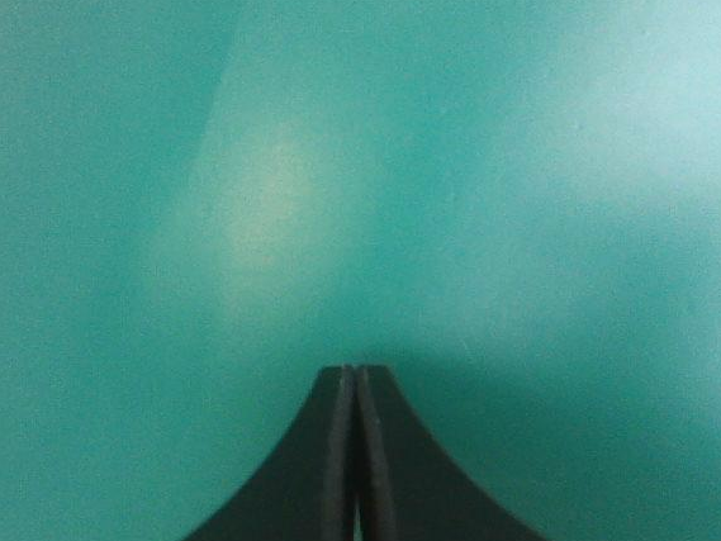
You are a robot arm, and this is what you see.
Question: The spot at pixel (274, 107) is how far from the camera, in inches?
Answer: 5.1 in

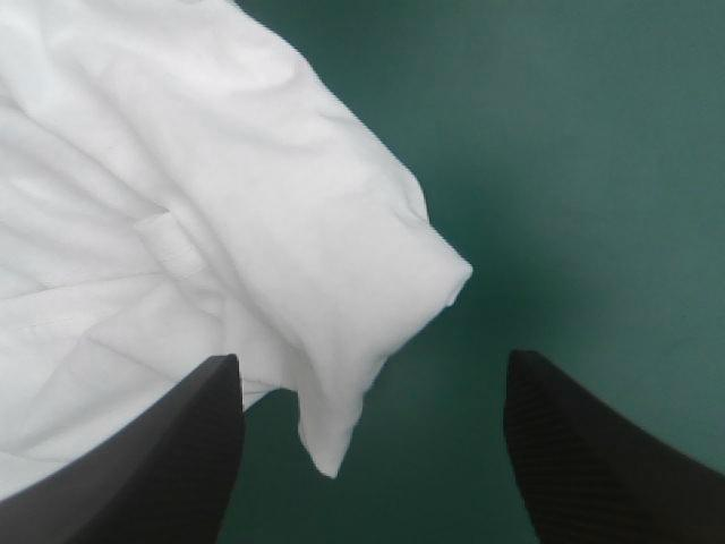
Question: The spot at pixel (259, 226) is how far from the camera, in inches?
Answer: 6.2 in

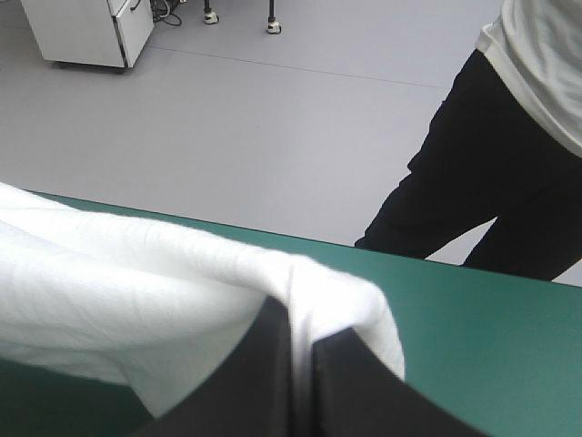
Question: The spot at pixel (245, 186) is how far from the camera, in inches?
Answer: 66.2 in

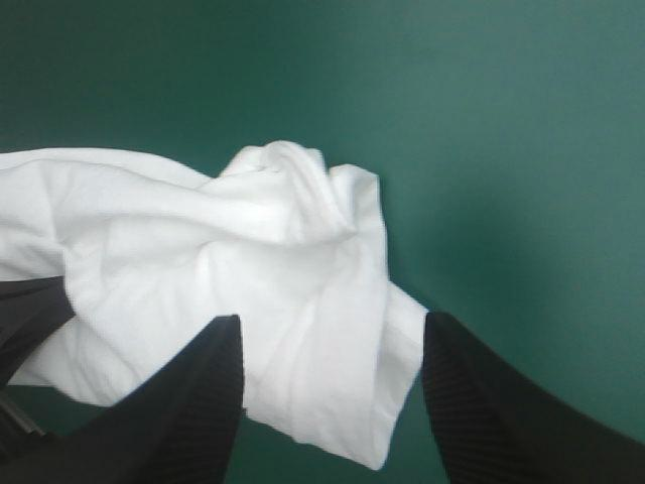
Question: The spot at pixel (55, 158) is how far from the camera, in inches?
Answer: 11.9 in

